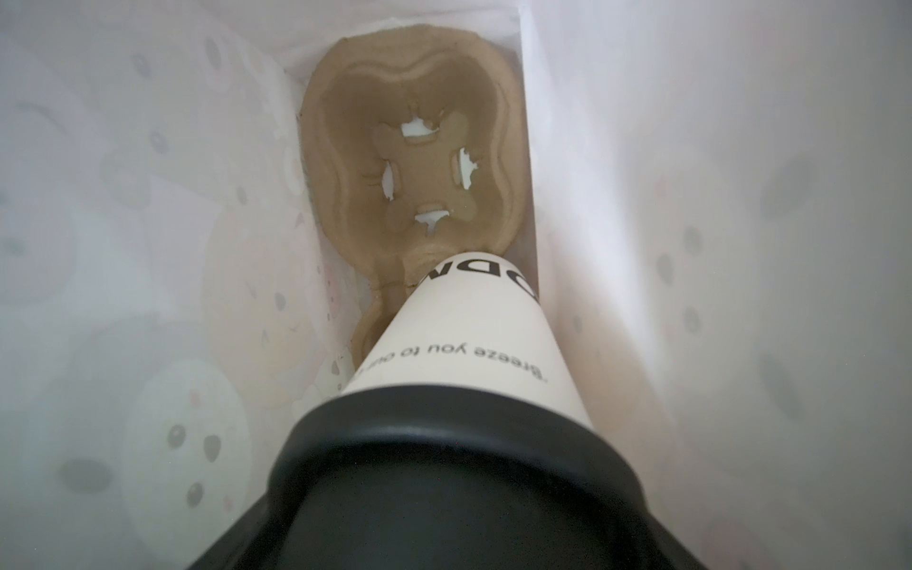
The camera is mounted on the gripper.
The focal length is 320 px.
If the jaws kept going straight ahead, would they pass within 19mm of the white cup near [469, 335]?
Options: No | Yes
-> No
Find the gripper displacement, left-right and up-down in the camera view, that aligns it with the brown pulp carrier near [419, 163].
Options: left 19mm / down 70mm | left 19mm / up 70mm
-> left 19mm / up 70mm
tcp to the white cup near [469, 335] along the approach axis, how far
In mm, please.
-> 7mm
